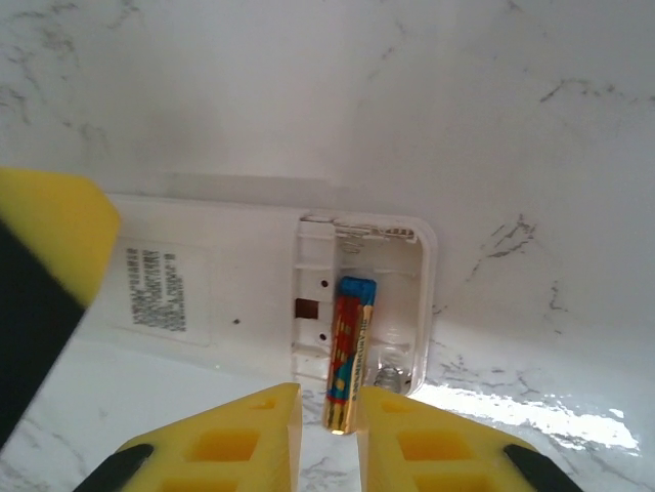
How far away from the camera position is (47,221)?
8.4cm

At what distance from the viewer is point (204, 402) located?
5.94 inches

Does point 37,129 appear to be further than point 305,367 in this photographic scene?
Yes

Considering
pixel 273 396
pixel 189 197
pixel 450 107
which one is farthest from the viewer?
pixel 189 197

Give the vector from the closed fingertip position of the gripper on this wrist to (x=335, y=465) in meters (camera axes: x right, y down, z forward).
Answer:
(0.002, 0.038, 0.044)

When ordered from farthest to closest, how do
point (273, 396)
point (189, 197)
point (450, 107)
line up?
point (189, 197) > point (450, 107) > point (273, 396)

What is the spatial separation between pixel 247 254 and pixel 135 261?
40 mm

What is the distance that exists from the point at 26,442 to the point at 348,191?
0.662ft

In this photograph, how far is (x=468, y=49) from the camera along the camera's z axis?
101 millimetres

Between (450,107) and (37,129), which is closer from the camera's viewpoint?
(450,107)

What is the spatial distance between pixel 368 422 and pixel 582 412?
7.3cm

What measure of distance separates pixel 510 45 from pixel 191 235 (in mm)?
98

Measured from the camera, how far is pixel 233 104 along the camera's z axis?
0.407ft

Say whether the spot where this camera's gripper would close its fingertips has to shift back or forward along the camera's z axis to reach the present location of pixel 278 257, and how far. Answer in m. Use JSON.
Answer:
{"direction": "forward", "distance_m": 0.018}

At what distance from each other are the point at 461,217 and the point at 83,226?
0.309 ft

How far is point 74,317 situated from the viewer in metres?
0.08

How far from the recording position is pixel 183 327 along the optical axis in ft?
0.41

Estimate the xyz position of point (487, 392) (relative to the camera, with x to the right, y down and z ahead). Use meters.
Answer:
(0.046, 0.041, 0.115)

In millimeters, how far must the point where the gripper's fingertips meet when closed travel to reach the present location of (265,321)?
32

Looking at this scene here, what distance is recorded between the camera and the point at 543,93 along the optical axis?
9.7 cm

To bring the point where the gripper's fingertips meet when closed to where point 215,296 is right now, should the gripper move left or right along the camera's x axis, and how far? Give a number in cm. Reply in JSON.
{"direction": "left", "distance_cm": 3.3}

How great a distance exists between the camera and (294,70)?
11.6 centimetres

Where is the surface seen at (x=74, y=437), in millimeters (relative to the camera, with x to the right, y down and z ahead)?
(-114, 85, 180)

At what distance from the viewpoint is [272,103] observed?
4.72 inches

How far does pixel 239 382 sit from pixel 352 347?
0.05 meters

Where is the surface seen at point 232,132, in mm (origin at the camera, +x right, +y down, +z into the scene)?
(-30, -37, 126)

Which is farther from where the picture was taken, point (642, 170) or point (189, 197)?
point (189, 197)
